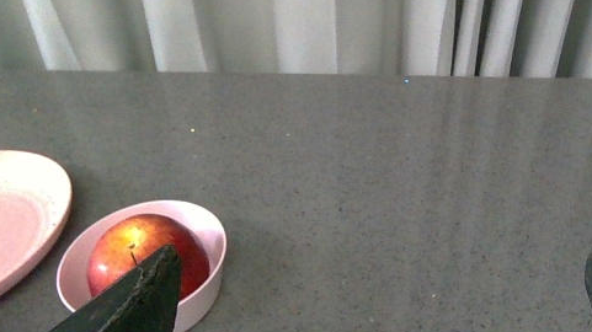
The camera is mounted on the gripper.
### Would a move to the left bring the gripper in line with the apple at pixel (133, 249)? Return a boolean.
true

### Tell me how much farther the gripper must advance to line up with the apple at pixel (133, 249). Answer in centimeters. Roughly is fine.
17

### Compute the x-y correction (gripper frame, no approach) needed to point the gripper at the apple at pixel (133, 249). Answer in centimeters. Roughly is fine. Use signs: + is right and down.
[-15, 15]

